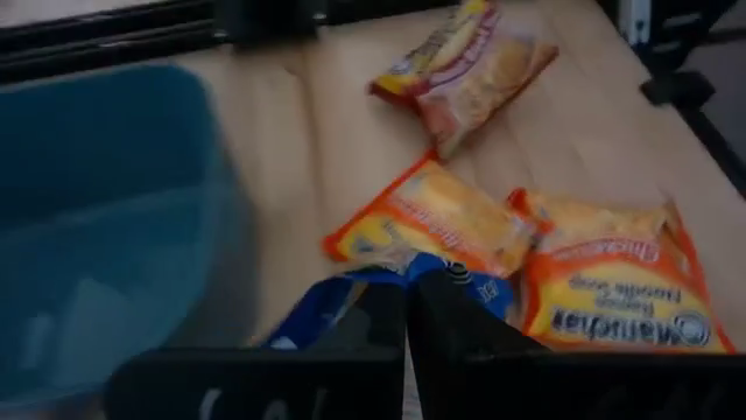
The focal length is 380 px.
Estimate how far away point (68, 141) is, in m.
0.262
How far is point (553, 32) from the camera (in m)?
0.404
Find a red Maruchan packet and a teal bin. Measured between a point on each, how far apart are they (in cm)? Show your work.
Red Maruchan packet: at (467, 88), depth: about 30.3 cm
Teal bin: at (125, 209), depth: about 31.9 cm
Offset across the image: about 30.4 cm
Depth offset = 31.9 - 30.3 = 1.6 cm
Straight-line distance = sqrt(offset across the image^2 + depth offset^2) = sqrt(30.4^2 + 1.6^2) = 30.4 cm
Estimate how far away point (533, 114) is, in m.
0.352
